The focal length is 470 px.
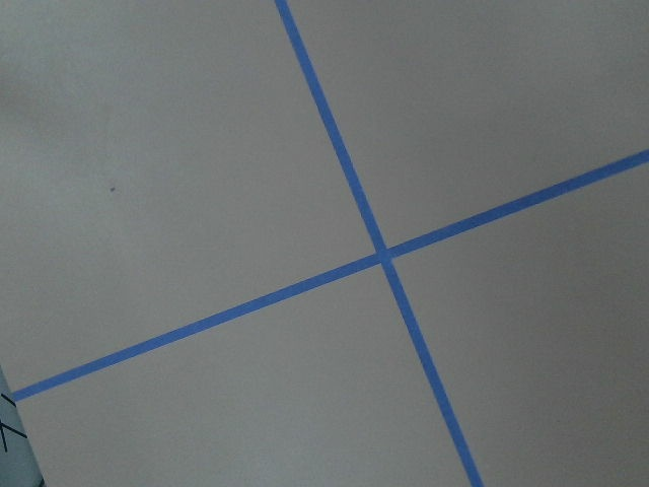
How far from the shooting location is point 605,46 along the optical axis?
388mm

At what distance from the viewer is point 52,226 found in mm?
463

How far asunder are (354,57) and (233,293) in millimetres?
240

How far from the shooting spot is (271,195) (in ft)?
1.42

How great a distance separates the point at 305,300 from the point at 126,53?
0.29m

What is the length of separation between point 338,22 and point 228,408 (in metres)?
0.37

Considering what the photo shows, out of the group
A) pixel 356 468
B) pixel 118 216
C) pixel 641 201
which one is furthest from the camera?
pixel 118 216

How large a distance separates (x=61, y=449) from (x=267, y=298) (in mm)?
263

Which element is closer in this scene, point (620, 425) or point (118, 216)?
point (620, 425)

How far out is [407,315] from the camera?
0.42 metres

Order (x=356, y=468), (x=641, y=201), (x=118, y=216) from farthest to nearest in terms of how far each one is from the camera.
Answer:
(x=118, y=216), (x=356, y=468), (x=641, y=201)

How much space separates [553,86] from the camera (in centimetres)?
39.5

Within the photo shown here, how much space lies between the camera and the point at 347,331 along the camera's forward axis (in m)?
0.42

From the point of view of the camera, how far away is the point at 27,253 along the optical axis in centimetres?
46.8

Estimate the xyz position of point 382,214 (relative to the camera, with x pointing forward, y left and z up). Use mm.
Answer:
(417, -52, 27)

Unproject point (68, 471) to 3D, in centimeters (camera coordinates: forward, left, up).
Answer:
(46.7, 25.5, -22.5)

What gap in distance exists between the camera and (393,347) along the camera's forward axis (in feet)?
1.37

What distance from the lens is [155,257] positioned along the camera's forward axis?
1.472 ft

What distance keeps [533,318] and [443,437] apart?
0.429 feet

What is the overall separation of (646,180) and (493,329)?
0.17m

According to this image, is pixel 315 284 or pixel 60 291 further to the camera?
pixel 60 291

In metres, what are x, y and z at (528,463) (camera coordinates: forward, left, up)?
(0.404, -0.176, -0.187)
